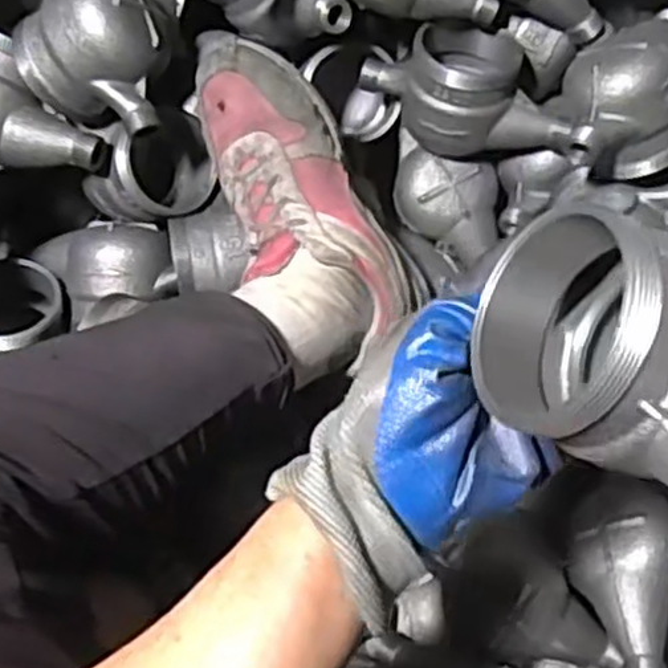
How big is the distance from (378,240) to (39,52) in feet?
0.818

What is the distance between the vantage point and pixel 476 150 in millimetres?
641

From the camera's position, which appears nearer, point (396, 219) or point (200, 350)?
point (200, 350)

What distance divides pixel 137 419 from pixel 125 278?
0.820 feet

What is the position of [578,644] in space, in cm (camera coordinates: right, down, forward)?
(15.5, 19.7, 56.7)

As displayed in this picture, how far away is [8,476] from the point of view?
0.347 m

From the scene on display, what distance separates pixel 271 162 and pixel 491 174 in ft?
0.670

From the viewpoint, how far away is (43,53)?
22.34 inches

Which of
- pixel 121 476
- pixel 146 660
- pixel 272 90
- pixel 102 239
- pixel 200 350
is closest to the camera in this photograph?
pixel 146 660

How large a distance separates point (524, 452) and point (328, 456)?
0.266 ft

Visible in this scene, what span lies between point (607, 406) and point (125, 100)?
0.420m

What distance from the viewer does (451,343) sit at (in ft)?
1.102

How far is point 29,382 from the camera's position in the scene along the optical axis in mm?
382

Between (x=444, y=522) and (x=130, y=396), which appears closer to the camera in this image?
(x=444, y=522)

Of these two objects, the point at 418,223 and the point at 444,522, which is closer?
the point at 444,522

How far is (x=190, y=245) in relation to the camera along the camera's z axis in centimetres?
63.0

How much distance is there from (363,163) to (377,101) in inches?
2.17

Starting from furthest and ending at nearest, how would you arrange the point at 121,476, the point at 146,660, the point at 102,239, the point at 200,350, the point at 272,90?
1. the point at 102,239
2. the point at 272,90
3. the point at 200,350
4. the point at 121,476
5. the point at 146,660

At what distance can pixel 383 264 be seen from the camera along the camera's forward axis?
0.576 metres

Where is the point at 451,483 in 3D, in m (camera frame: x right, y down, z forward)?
(0.044, 0.056, 0.336)

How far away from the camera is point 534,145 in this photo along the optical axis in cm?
64.1

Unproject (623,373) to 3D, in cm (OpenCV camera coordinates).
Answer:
(8.5, 1.1, 26.0)

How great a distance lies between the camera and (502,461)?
352 millimetres
